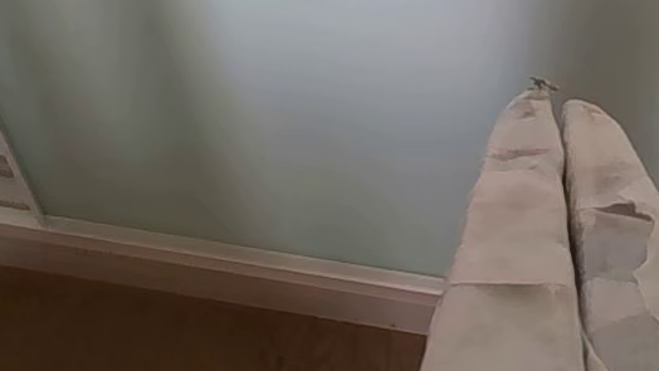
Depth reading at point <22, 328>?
36.7 inches
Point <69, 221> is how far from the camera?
36.6 inches
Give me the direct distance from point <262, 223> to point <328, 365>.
6.7 inches
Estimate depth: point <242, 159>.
30.3 inches
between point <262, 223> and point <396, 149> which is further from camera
point <262, 223>
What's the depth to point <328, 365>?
34.4 inches
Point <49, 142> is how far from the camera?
32.6 inches
